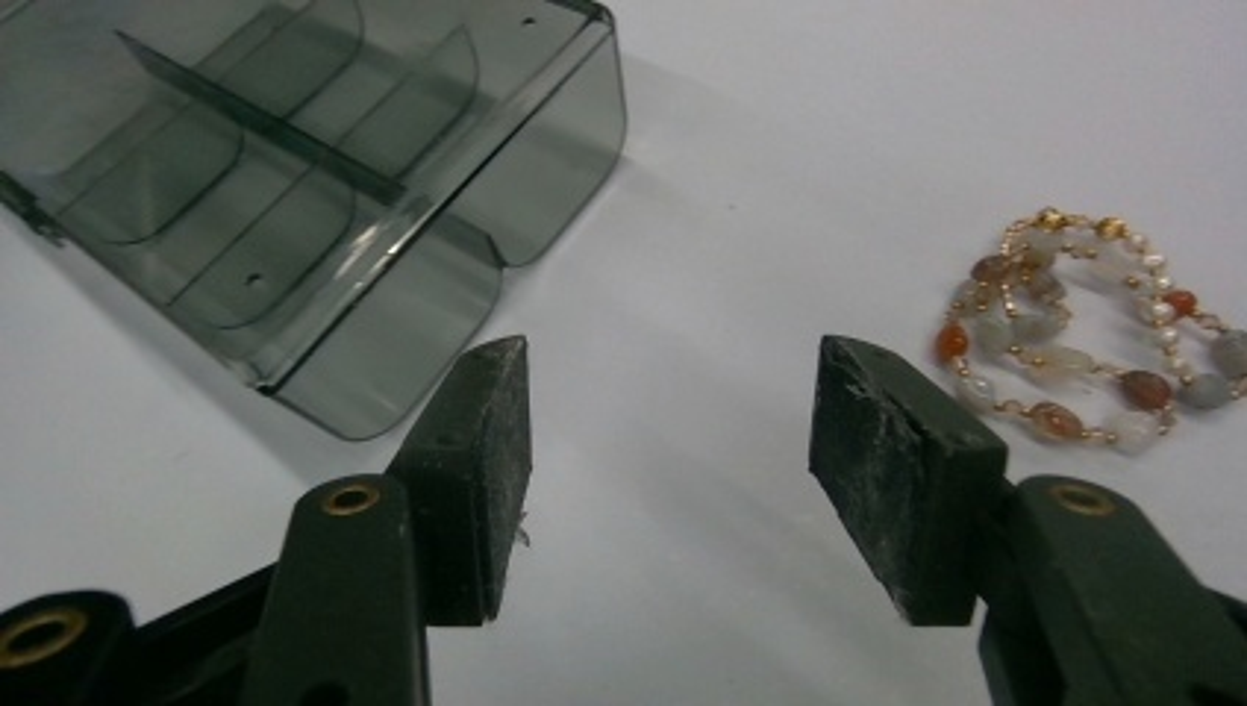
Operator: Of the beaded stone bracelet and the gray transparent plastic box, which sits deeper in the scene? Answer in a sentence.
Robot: Seen from the camera, of the beaded stone bracelet and the gray transparent plastic box the further one is the gray transparent plastic box.
